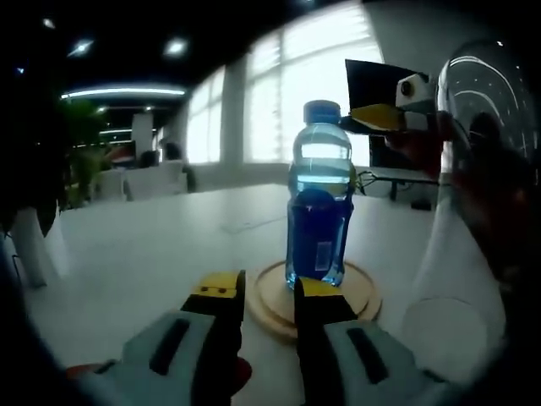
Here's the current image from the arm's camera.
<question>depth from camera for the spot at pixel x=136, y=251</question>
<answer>28.2 centimetres</answer>
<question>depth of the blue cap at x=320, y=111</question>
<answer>15.2 centimetres</answer>
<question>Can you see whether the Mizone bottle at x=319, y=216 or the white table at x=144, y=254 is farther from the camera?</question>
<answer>The white table</answer>
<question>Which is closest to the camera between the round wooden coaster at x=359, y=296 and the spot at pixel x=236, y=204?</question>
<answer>The round wooden coaster at x=359, y=296</answer>
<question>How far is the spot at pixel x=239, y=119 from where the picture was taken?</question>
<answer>229.5 centimetres</answer>
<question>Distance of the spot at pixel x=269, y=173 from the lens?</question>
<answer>205.7 centimetres</answer>
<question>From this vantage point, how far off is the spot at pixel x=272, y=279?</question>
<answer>22.0 centimetres</answer>
